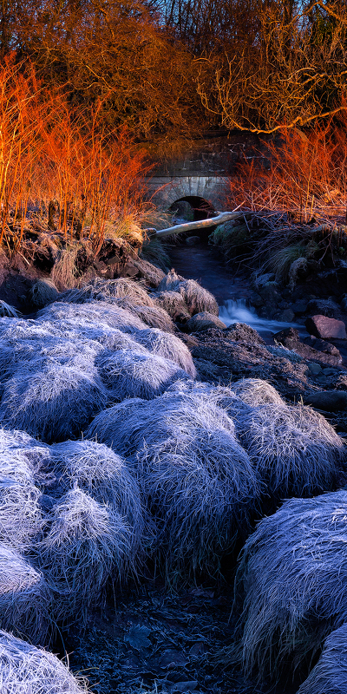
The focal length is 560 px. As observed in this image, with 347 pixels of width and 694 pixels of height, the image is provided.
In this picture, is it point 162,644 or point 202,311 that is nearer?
point 162,644

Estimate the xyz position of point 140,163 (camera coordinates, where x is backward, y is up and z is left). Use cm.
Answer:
(-986, 325, 59)

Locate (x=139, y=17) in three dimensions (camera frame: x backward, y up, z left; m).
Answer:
(-14.62, 8.64, 0.90)

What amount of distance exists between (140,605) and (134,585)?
0.34 feet

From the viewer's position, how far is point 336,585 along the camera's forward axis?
74.4 inches

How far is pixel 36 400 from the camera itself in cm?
324

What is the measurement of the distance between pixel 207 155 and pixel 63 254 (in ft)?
27.7

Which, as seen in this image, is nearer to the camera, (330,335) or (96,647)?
(96,647)

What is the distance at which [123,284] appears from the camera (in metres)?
6.26

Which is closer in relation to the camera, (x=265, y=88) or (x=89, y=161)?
(x=89, y=161)

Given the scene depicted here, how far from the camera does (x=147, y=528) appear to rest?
100 inches

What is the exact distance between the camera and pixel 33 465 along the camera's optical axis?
2.62 m

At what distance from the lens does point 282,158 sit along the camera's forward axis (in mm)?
11680

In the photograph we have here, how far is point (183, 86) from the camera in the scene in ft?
48.4

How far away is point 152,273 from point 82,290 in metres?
2.55

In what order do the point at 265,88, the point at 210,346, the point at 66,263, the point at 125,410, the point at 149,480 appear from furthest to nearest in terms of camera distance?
the point at 265,88 → the point at 66,263 → the point at 210,346 → the point at 125,410 → the point at 149,480

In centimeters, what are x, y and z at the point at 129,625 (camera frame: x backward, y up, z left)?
(-221, -111, 17)

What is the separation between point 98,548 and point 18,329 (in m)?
2.42

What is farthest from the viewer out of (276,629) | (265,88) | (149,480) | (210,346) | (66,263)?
(265,88)

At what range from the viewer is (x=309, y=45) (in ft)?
37.2

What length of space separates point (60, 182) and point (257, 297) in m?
3.82

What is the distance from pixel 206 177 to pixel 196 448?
12312 mm

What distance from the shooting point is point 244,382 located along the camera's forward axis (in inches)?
150
